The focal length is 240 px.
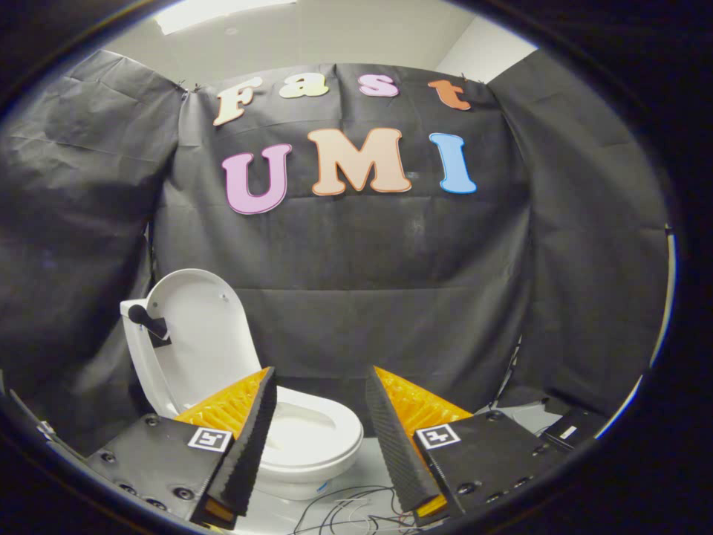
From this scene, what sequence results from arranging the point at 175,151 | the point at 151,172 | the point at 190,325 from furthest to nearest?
the point at 175,151
the point at 151,172
the point at 190,325

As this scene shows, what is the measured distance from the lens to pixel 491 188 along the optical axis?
2.541 ft

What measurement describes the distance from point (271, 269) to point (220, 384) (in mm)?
476

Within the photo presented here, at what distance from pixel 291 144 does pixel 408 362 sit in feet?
3.302

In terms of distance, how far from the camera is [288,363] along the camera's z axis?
811mm

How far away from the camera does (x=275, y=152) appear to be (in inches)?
30.47

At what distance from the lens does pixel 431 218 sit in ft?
2.570

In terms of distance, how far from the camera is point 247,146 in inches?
30.86

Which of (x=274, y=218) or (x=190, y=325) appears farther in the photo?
(x=274, y=218)

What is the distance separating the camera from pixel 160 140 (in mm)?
660

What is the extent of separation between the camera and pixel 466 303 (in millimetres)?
798

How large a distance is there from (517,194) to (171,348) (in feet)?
4.160

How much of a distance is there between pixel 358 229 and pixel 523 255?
25.30 inches

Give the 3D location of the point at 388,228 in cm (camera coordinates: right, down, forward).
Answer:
(10.5, -14.6, 78.6)

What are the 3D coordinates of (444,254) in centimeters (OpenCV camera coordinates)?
(30.0, -5.2, 79.2)

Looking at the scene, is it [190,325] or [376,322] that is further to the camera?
[376,322]

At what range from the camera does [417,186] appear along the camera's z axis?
30.50 inches

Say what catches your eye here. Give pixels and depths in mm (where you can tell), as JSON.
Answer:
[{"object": "toilet lid", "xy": [201, 334], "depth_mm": 532}, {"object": "short dark handle", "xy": [144, 318], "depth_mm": 356}, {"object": "pale floor", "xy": [374, 461]}]
